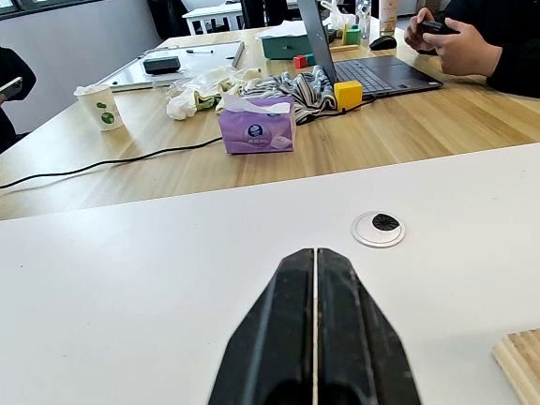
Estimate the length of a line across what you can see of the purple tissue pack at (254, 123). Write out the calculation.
Real size ~ 11.9 cm
Edges: (219, 123), (294, 123)
Apparent size = 294 - 219 = 75 px
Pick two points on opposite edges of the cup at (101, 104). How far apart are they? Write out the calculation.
Real size ~ 5.6 cm
Edges: (89, 114), (112, 97)
Apparent size = sqrt((112 - 89)**2 + (114 - 97)**2) = 29 px
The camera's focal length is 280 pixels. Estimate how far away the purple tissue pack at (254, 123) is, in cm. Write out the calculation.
Depth = focal length * real size / apparent size = 280 * 11.9 / 75 = 44.4 cm
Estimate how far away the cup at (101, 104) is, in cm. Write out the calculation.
Depth = focal length * real size / apparent size = 280 * 5.6 / 29 = 54.1 cm
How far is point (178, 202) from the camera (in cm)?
38.3
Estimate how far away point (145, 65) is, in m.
0.871
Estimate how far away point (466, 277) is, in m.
0.258
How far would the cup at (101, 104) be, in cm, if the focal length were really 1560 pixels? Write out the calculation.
Depth = focal length * real size / apparent size = 1560 * 5.6 / 29 = 301.2 cm
